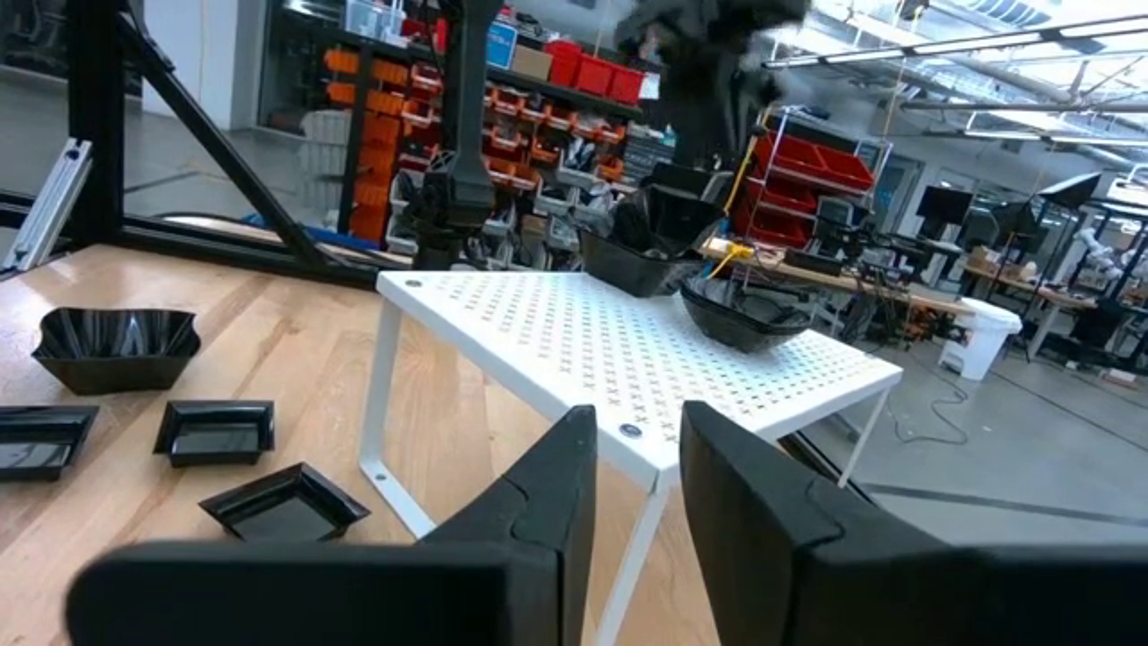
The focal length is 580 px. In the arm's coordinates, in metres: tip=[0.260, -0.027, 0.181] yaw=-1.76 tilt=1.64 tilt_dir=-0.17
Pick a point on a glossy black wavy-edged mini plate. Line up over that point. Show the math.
Glossy black wavy-edged mini plate: at (42, 429)
Where the gripper would land: below the picture
Gap right in the picture ≈ -0.284 m
Gap up in the picture ≈ 0.196 m
Picture right, in the arm's axes = (cos(yaw), sin(yaw)) = (cos(-1.76), sin(-1.76)) = (-0.188, -0.982)
Picture up, in the arm's axes = (-sin(yaw), cos(yaw)) = (0.982, -0.188)
Move = gap right × picture right + gap up × picture up = -0.284 × (-0.188, -0.982) + 0.196 × (0.982, -0.188) = (0.246, 0.242) m
Target = tip + move = (0.260, -0.027) + (0.246, 0.242) = (0.506, 0.215) m
Distance to move = √(0.246² + 0.242²) = 0.345 m
Already lined up (within 0.02 m)? 0.345 ≥ 0.02, so no
